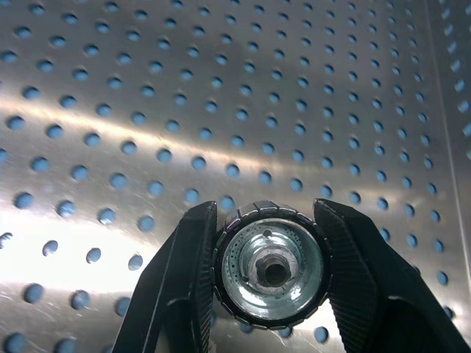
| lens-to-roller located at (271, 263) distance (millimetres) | 81 |
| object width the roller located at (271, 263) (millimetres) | 35 |
